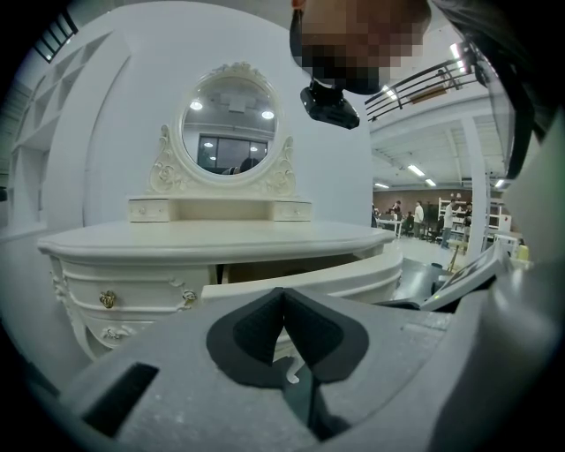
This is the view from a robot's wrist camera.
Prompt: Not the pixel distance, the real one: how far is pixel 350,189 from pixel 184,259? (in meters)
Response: 0.919 m.

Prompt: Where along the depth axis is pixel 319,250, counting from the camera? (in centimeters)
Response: 22.4 cm.

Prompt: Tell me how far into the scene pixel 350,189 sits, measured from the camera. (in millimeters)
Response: 818 mm.

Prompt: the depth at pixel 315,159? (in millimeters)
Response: 691 mm.

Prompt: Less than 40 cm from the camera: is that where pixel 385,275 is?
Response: Yes.

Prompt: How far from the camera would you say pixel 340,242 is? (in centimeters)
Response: 23.7 cm.

